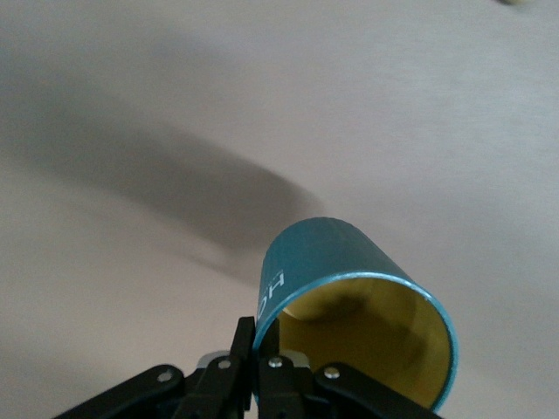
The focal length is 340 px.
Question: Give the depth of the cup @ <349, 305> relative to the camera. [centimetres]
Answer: 22.4 cm.

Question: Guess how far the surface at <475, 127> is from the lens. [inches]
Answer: 10.1 in.

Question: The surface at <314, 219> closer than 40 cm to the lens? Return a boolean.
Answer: True

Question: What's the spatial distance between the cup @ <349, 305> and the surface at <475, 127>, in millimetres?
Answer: 167 mm.

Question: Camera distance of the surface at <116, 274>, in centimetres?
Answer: 32.7 cm.

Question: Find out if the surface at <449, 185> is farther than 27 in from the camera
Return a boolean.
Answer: False

